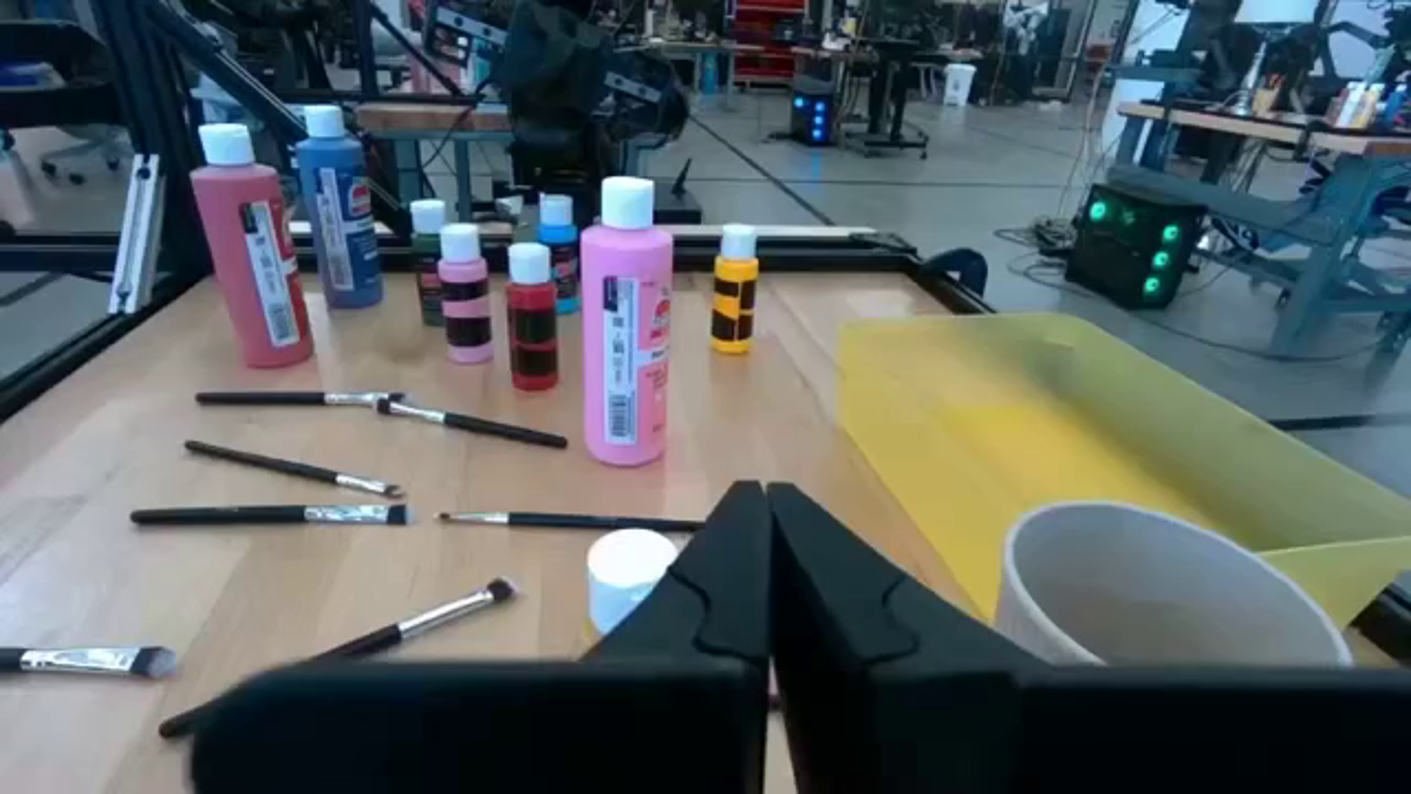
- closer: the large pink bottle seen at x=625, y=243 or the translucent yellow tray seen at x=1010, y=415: large pink bottle
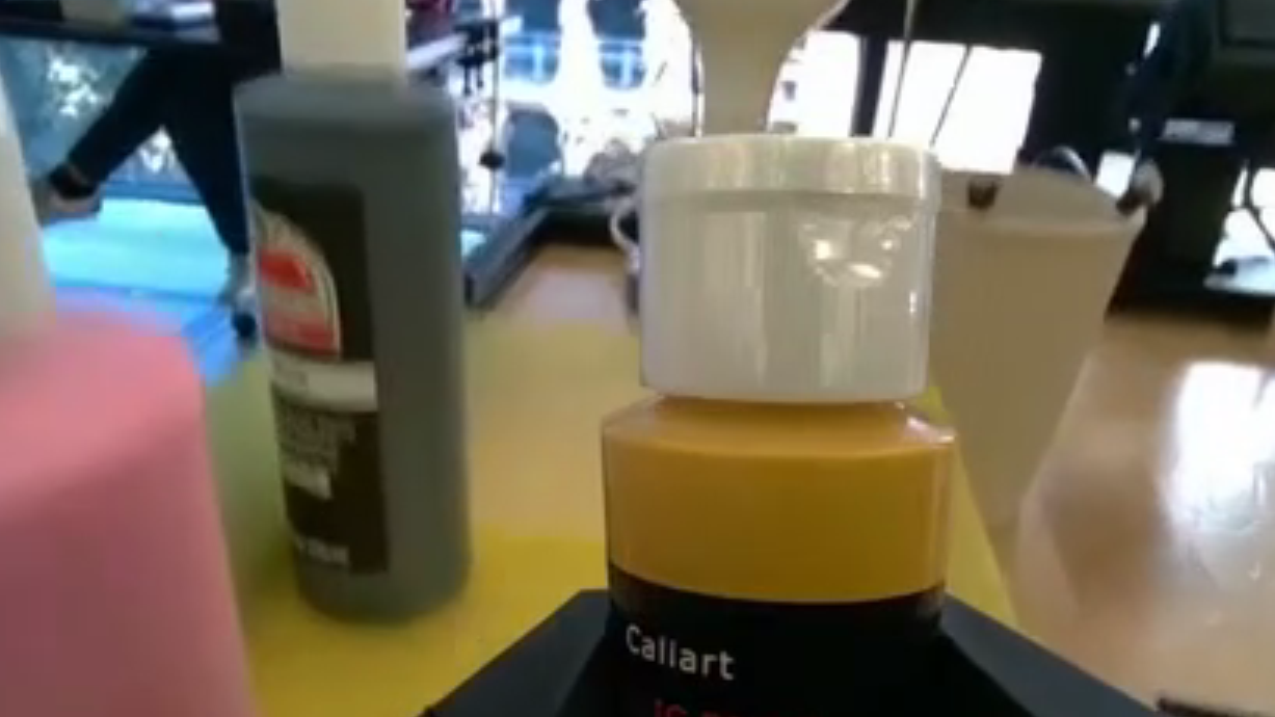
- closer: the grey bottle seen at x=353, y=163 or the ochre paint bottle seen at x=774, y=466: ochre paint bottle
